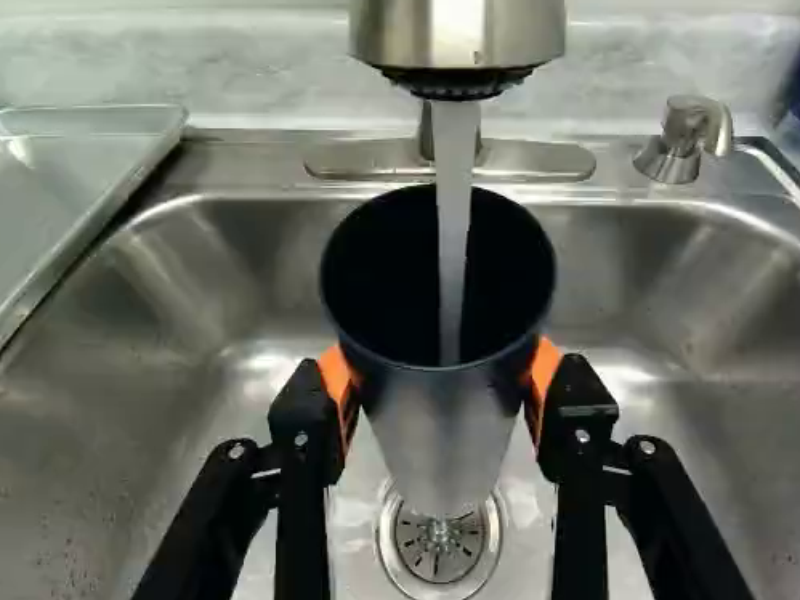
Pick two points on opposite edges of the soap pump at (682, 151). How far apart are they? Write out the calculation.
Real size ≈ 7.5 cm
Endpoints: (664, 184), (714, 99)
Size in pixels = √((714 - 664)² + (184 - 99)²) = 99 px
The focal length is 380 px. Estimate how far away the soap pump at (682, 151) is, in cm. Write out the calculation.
Distance from the camera = focal length × real size / size in pixels = 380 × 7.5 / 99 = 28.8 cm
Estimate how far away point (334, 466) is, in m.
0.131
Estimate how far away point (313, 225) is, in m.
0.344
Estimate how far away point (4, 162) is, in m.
0.364
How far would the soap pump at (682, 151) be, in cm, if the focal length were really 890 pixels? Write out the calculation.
Distance from the camera = focal length × real size / size in pixels = 890 × 7.5 / 99 = 67.4 cm
